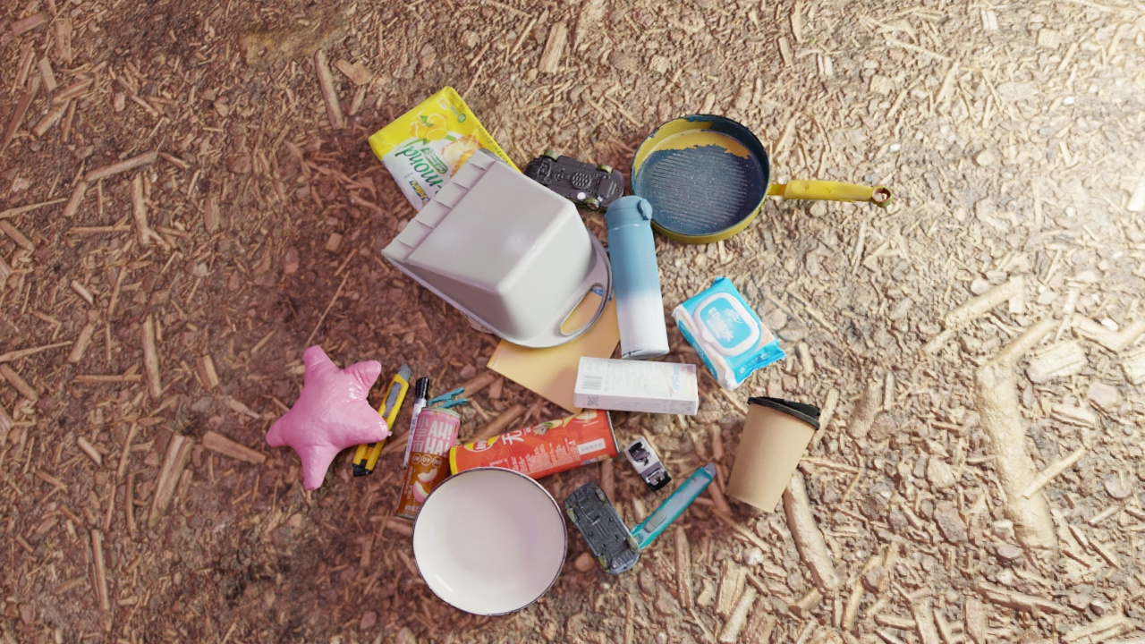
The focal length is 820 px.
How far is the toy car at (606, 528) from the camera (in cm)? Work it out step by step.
Opposite edges: (575, 489), (629, 569)
True size across the view ≈ 12.2 cm
Apparent size = √((629 − 575)² + (569 − 489)²) = 97 px
Depth = focal length × true size / apparent size = 820 × 12.2 / 97 = 103.1 cm
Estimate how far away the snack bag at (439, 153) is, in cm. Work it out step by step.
Opposite edges: (397, 184), (484, 127)
True size across the view ≈ 15.7 cm
Apparent size = √((484 − 397)² + (184 − 127)²) = 104 px
Depth = focal length × true size / apparent size = 820 × 15.7 / 104 = 123.8 cm
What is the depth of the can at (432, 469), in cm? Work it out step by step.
Opposite edges: (440, 407), (412, 519)
True size across the view ≈ 15.4 cm
Apparent size = √((440 − 412)² + (519 − 407)²) = 115 px
Depth = focal length × true size / apparent size = 820 × 15.4 / 115 = 109.8 cm
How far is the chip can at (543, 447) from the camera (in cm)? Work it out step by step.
Opposite edges: (451, 472), (613, 428)
True size across the view ≈ 21.8 cm
Apparent size = √((613 − 451)² + (472 − 428)²) = 168 px
Depth = focal length × true size / apparent size = 820 × 21.8 / 168 = 106.4 cm
